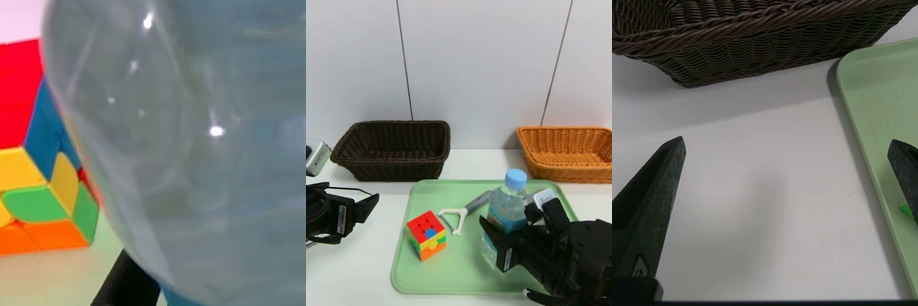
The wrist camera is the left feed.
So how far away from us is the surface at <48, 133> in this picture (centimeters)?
18.3
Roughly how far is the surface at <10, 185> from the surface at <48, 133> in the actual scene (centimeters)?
2.0
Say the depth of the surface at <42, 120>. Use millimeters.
181
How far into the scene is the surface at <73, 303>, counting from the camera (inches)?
7.6
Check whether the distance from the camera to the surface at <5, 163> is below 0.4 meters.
Yes
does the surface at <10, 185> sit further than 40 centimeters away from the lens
No
